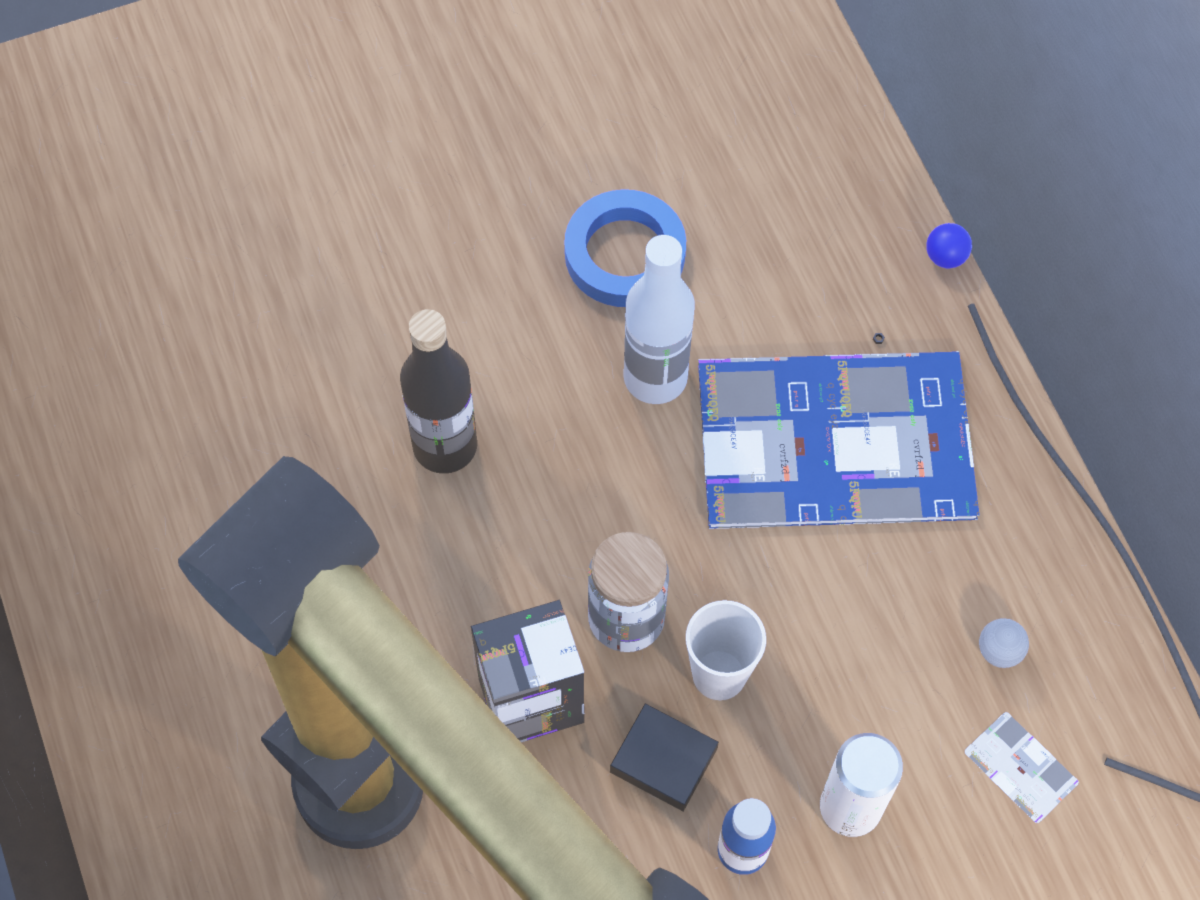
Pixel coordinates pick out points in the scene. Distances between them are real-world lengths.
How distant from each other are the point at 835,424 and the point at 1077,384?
2.123 ft

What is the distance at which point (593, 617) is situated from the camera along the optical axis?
1776mm

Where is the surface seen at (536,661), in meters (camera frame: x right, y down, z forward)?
(-0.051, 0.171, 1.663)

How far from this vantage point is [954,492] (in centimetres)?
186.8

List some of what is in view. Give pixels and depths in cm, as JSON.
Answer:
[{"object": "ball", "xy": [1004, 643], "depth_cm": 177.5}]

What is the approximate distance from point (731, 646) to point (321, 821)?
0.38 metres

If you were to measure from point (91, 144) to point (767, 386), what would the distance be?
71.0 centimetres

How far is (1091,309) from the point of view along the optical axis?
91.61 inches

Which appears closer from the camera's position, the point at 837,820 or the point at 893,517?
the point at 837,820

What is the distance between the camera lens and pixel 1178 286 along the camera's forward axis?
2.10 metres

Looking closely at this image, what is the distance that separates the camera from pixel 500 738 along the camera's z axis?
48.94 inches

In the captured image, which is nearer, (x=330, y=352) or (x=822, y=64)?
(x=330, y=352)

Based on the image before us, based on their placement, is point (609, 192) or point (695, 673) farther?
point (609, 192)

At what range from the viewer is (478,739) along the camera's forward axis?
4.050 ft

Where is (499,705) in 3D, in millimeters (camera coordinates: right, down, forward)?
(-81, 207, 1668)

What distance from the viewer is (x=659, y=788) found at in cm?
173.9

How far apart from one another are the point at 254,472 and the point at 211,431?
0.06m

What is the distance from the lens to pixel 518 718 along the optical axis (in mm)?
1715
